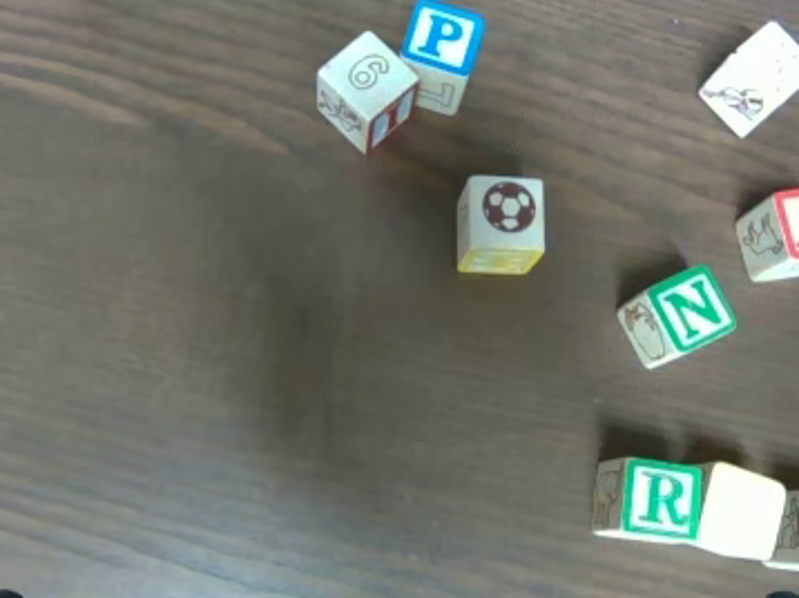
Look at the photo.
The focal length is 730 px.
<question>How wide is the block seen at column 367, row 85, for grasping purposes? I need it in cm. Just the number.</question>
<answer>3.7</answer>
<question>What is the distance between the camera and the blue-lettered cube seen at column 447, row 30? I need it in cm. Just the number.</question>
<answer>29.6</answer>
